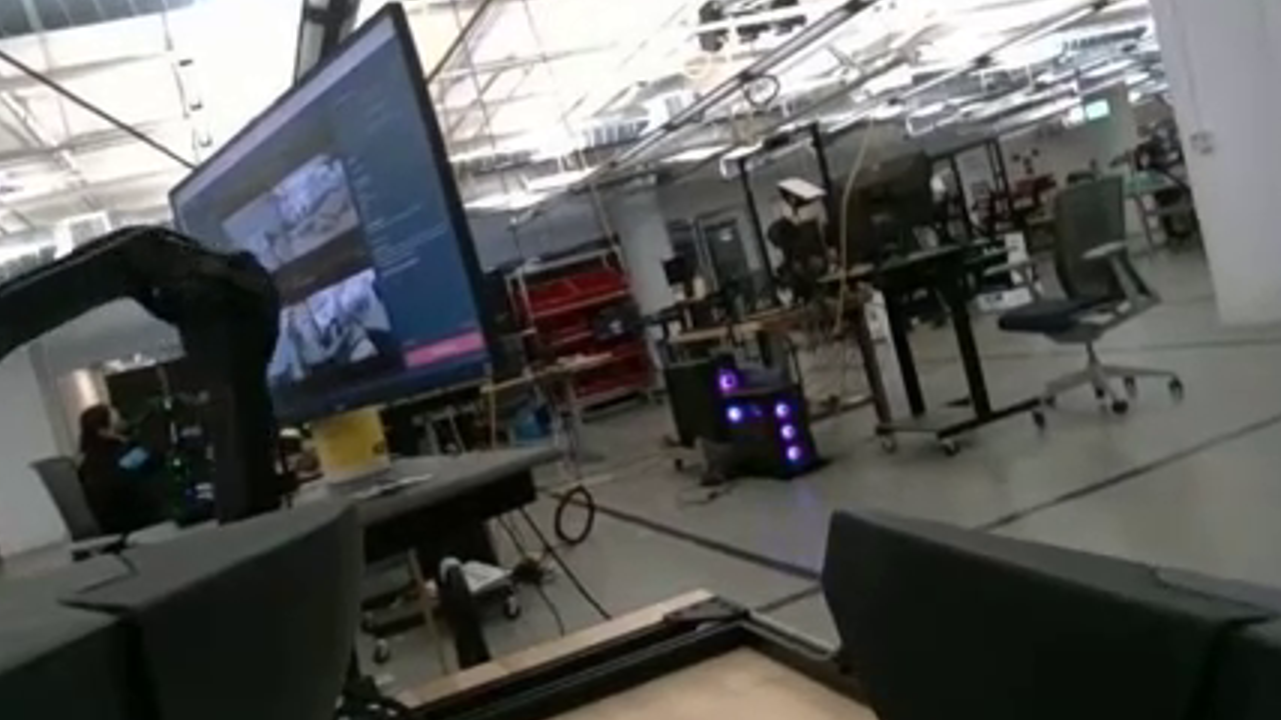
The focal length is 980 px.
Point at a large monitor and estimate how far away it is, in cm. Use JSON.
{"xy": [328, 193], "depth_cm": 126.2}
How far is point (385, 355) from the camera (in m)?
1.242
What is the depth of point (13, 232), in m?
4.884
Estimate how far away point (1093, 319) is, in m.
4.933
